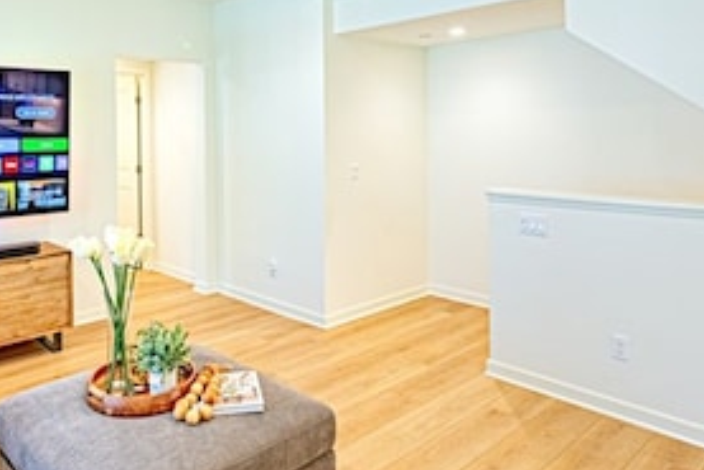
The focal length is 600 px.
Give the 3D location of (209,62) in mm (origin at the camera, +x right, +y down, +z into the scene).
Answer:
(-1264, -1522, 4923)

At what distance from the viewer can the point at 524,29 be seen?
440 cm

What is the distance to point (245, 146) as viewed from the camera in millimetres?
4873

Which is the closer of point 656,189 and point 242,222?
point 656,189

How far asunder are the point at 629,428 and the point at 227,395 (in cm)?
207

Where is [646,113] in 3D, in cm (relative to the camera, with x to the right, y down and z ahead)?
(185, -84, 416)

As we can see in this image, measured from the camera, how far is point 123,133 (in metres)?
5.99

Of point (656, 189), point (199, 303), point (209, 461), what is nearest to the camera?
point (209, 461)

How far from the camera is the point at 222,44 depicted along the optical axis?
15.9 ft

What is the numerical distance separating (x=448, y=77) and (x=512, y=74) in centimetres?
54

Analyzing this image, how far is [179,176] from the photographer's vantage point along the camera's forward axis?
224 inches

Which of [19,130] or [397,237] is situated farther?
[397,237]

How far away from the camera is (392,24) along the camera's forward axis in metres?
3.90

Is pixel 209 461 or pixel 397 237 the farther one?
pixel 397 237

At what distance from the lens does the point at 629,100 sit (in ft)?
13.8

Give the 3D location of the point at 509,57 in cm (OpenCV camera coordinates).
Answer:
(115, -140, 465)

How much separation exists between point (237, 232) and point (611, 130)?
114 inches

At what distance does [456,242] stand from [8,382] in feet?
11.3

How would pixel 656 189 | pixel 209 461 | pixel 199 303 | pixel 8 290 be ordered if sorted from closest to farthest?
pixel 209 461, pixel 8 290, pixel 656 189, pixel 199 303

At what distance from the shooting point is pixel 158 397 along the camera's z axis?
208cm

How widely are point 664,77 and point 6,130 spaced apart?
12.3 feet

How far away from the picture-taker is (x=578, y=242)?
3364 millimetres

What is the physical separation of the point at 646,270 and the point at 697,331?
31cm
